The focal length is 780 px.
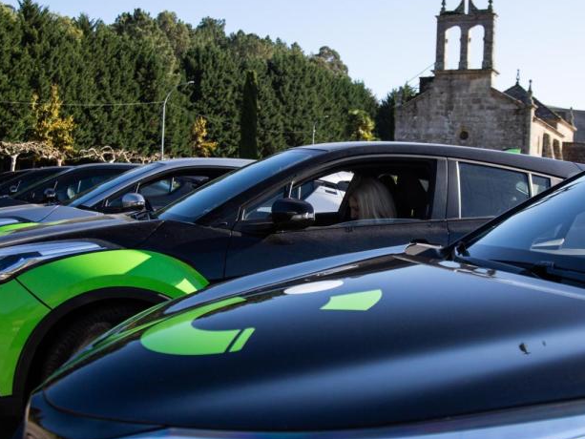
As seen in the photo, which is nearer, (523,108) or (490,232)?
(490,232)

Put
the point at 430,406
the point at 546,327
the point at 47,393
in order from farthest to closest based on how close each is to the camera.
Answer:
the point at 47,393
the point at 546,327
the point at 430,406

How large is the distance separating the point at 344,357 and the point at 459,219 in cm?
324

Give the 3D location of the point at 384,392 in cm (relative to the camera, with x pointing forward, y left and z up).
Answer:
(121, -14, -27)

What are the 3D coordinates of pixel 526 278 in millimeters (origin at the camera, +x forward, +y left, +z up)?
(1839, -558, -140)

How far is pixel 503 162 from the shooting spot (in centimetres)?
473

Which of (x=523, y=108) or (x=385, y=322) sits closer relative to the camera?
(x=385, y=322)

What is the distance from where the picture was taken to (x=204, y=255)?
4.09 m

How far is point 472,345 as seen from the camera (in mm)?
1340

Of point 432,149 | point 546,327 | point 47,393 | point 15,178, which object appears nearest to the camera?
point 546,327

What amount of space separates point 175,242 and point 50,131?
173ft

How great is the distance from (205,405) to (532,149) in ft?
192

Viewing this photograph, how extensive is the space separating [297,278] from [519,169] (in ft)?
9.59

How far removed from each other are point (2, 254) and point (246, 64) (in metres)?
75.0

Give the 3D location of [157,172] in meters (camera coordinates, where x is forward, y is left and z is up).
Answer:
(7.27, 1.22, 0.43)

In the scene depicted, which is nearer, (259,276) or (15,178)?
(259,276)

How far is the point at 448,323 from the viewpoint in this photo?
1.47 m

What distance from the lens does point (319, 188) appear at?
4.98 metres

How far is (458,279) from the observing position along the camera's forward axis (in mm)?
1855

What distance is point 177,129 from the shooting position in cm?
6635

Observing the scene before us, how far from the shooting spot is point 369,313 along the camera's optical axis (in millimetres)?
1604

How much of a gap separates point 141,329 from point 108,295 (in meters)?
2.05

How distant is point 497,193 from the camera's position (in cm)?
465
